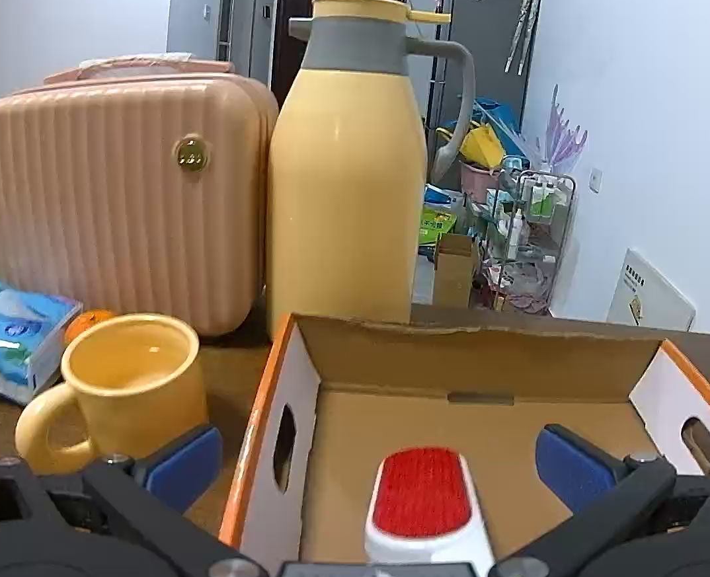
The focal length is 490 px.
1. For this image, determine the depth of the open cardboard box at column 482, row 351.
~38.6 cm
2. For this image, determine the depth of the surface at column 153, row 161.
~37.1 cm
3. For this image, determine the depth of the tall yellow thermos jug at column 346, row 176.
~38.0 cm
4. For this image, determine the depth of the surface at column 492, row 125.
~244.7 cm
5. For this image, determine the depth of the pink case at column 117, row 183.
~37.9 cm
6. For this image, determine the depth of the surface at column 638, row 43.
~131.5 cm
